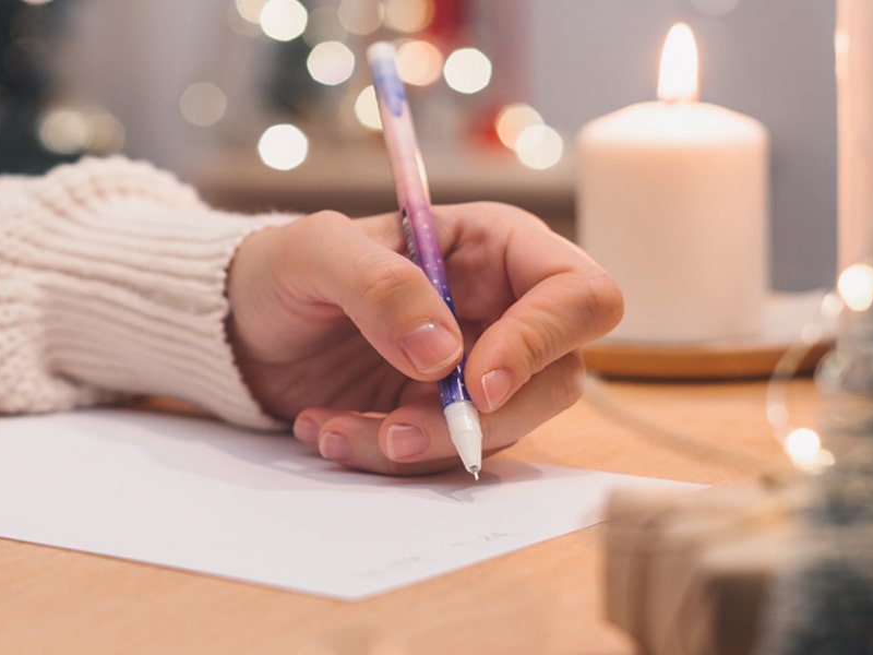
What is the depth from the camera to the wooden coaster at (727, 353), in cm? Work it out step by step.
Opposite edges: (586, 366), (834, 326)
Real span parallel to the image plane ≈ 12.9 cm
Apparent span = √((834 − 586)² + (366 − 326)²) = 251 px
Focal length ≈ 1390 px
Distance from the camera = focal length × real span / apparent span = 1390 × 12.9 / 251 = 71.4 cm
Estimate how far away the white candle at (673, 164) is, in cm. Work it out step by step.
Opposite edges: (673, 25), (671, 343)
Real span parallel to the image plane ≈ 17.1 cm
Apparent span = √((673 − 671)² + (343 − 25)²) = 318 px
Distance from the camera = focal length × real span / apparent span = 1390 × 17.1 / 318 = 74.7 cm
